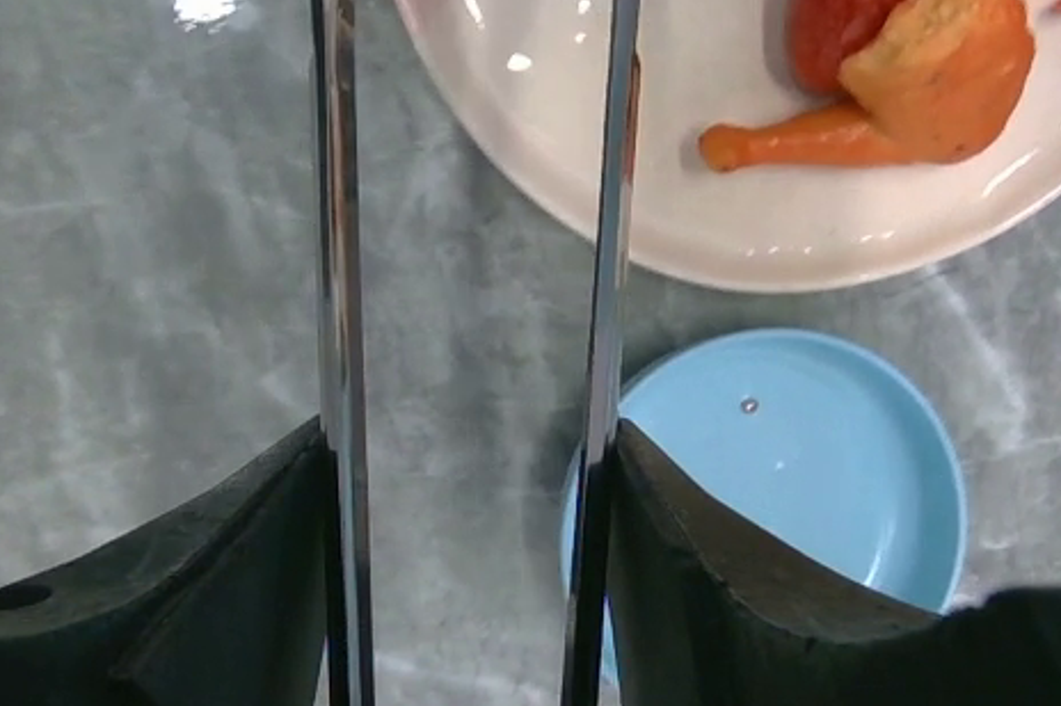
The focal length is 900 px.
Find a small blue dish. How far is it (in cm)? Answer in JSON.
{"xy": [796, 426], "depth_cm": 25.7}
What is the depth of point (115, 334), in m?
0.240
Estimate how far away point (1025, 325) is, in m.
0.260
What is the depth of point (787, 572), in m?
0.084
